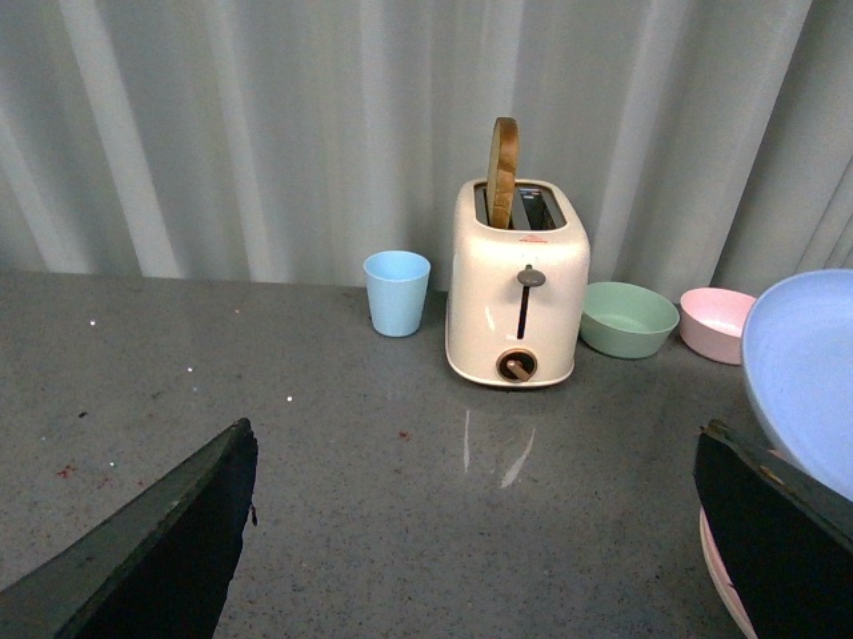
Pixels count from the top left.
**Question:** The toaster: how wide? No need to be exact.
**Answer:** about 5 inches

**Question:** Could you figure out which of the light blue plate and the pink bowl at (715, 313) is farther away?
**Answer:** the pink bowl

